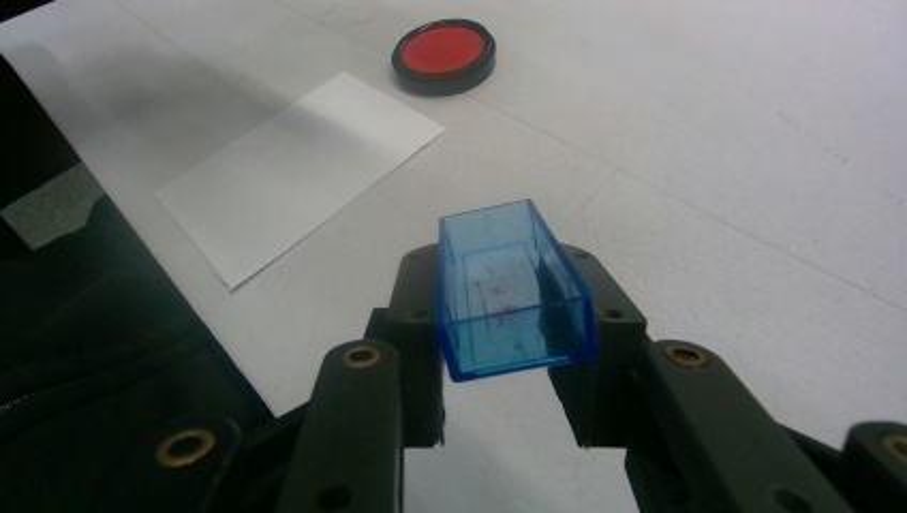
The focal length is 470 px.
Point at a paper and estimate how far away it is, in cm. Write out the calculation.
Pixel: (262, 193)
Edges: (194, 241), (392, 99)
Size in the image = √((392 - 194)² + (241 - 99)²) = 244 px
Actual size ≈ 14.6 cm
Depth = focal length × actual size / size in the image = 470 × 14.6 / 244 = 28.1 cm
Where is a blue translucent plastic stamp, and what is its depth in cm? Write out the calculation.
Pixel: (514, 323)
Edges: (436, 300), (578, 276)
Size in the image = √((578 - 436)² + (300 - 276)²) = 144 px
Actual size ≈ 2.5 cm
Depth = focal length × actual size / size in the image = 470 × 2.5 / 144 = 8.2 cm
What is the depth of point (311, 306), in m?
0.220
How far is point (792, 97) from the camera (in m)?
0.257
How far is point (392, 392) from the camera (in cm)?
6.4
